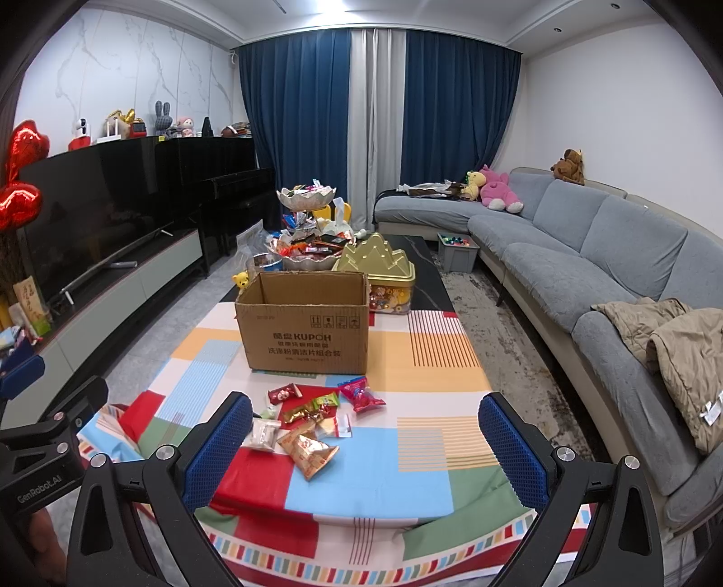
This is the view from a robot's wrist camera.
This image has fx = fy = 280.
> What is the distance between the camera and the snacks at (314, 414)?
0.409 m
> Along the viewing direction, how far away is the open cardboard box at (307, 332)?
0.459 m
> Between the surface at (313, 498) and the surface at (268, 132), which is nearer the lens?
the surface at (313, 498)
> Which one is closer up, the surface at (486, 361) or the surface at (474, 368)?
the surface at (474, 368)
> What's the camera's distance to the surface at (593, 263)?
1.178 m
